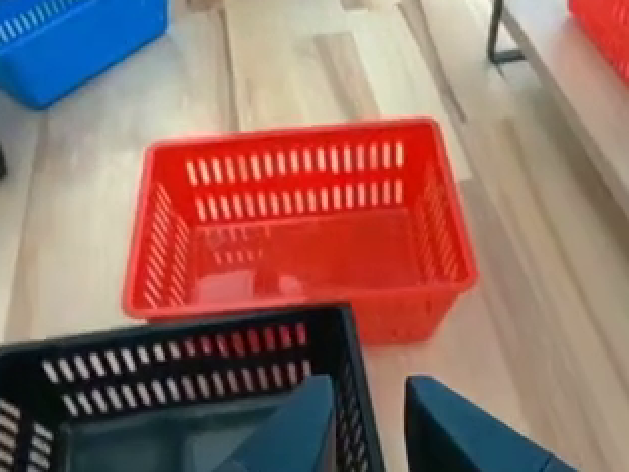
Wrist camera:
1. What distance separates pixel (x=234, y=111) from the camera? (in cm) Number only.
45
2. What distance separates pixel (x=131, y=211) from the camera? (in cm) Number only.
39
3. What distance separates pixel (x=565, y=348) from the camera? (in cm) Number only.
31
4. What distance separates pixel (x=368, y=292) from the camera? (in cm) Number only.
27
5. What distance separates pixel (x=244, y=364) from the camera? (in cm) Number only.
29
6. What distance separates pixel (x=615, y=21) from the camera? (in cm) Number only.
35
7. Is pixel (x=396, y=145) more distant from the camera than 80 cm? (Y/N)
N
